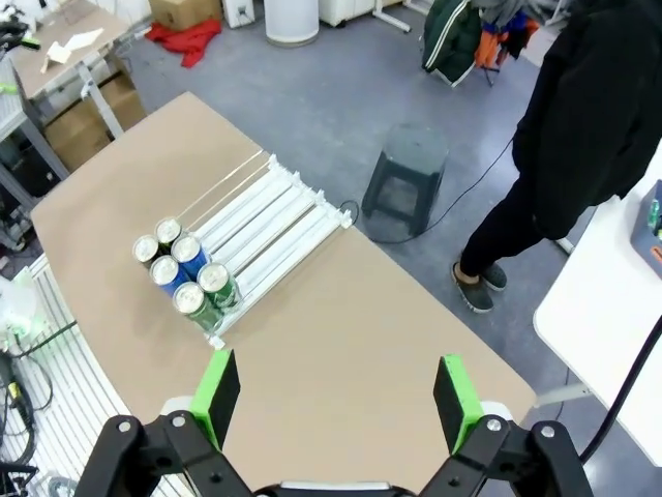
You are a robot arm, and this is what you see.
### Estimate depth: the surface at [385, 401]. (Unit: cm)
About 63 centimeters.

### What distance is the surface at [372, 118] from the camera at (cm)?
About 212 centimeters.

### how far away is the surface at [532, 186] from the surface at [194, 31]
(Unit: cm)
About 274 centimeters.

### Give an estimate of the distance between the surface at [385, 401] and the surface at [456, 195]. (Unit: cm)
About 153 centimeters.

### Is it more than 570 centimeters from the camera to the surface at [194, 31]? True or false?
False.

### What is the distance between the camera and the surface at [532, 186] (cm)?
About 90 centimeters.

